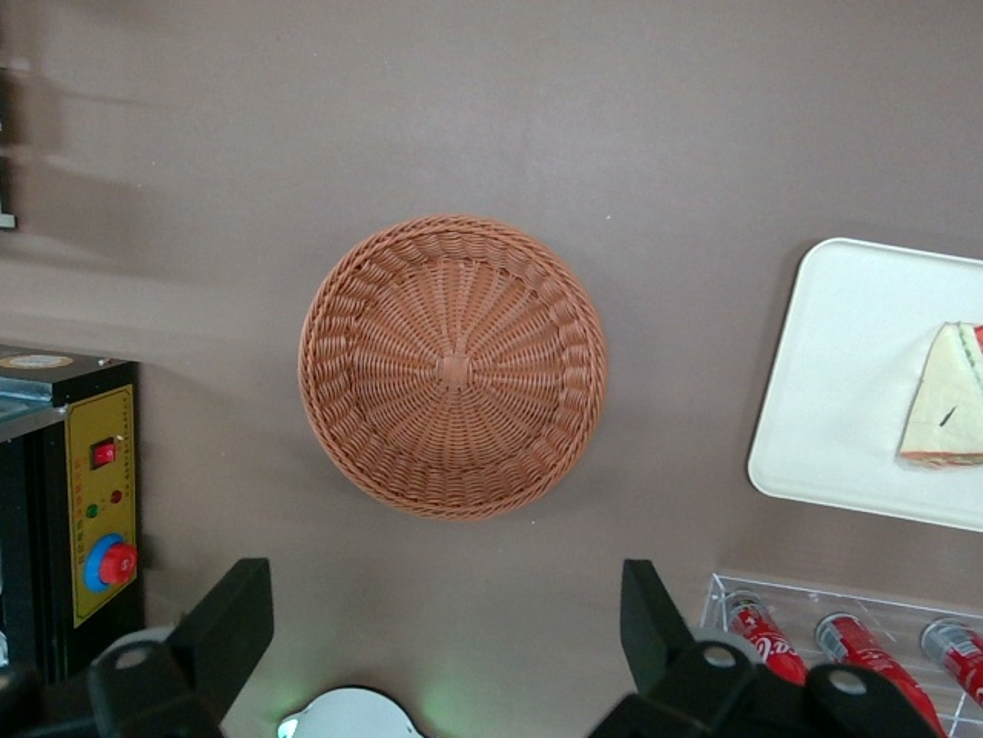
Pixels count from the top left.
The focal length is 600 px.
the basket at (452, 372) - width (centimeters):
28.9
the basket at (452, 372) distance to camera (centimeters):
60.7
